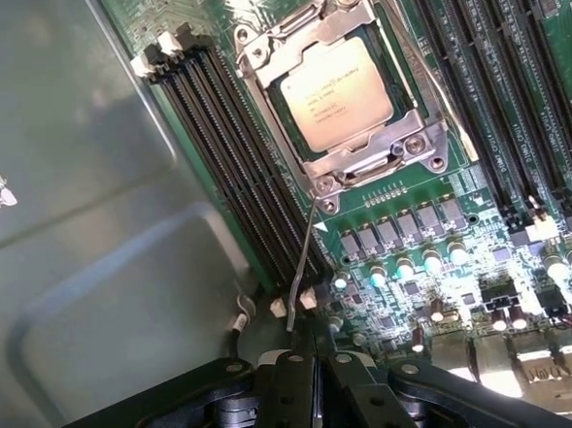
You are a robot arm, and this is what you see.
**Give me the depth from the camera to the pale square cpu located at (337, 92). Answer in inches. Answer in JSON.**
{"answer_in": 6.8}

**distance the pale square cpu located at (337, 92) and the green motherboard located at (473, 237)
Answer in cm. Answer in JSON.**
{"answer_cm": 9.4}

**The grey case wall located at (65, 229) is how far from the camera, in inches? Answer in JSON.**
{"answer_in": 5.6}

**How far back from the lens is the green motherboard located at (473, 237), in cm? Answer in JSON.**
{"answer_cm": 18.3}

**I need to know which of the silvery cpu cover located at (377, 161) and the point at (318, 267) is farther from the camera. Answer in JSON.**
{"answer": "point at (318, 267)"}

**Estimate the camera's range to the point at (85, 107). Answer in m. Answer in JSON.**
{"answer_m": 0.171}

